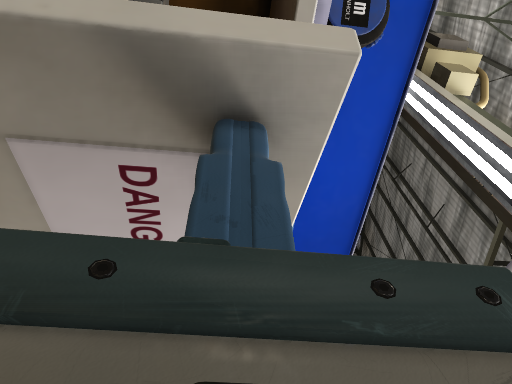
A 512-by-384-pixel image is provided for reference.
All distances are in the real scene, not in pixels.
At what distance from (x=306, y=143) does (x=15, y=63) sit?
0.109 meters

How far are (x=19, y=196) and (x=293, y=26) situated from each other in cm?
15.0

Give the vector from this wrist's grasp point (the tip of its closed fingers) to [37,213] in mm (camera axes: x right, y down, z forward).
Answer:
(-104, 31, 43)

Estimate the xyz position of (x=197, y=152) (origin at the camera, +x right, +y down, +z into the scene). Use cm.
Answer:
(-2.5, -1.7, 17.1)

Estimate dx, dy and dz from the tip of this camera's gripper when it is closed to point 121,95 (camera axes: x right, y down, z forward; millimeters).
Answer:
(-42, -15, -16)

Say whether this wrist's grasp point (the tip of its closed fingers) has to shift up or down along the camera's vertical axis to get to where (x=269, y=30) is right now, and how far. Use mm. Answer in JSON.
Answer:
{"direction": "up", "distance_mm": 34}

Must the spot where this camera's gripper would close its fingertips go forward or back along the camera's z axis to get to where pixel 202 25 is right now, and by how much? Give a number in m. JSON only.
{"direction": "back", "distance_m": 0.032}

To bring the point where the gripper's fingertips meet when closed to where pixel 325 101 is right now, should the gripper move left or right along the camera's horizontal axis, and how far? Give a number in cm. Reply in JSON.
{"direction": "right", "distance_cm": 3.3}

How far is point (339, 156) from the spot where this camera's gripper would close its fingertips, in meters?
0.403

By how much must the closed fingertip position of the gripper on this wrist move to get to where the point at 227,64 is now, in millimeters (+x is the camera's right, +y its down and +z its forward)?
(-3, -23, -26)

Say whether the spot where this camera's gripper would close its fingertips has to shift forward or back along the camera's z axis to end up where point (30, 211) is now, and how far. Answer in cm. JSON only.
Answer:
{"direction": "forward", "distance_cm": 4.1}

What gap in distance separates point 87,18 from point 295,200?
12.0 centimetres

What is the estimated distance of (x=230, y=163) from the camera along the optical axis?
12.8cm

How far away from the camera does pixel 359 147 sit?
541mm

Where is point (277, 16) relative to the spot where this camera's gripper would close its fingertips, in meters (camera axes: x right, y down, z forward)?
(0.026, -0.138, 0.200)

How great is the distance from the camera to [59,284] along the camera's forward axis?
0.066 meters

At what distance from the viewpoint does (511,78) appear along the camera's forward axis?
5449mm

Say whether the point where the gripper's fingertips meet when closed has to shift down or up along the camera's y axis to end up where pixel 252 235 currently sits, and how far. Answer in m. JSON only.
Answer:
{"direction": "down", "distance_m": 0.031}

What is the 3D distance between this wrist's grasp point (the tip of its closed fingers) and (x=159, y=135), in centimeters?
3.2

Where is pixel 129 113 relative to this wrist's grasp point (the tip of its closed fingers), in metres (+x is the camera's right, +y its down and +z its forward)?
(-0.041, -0.010, -0.009)
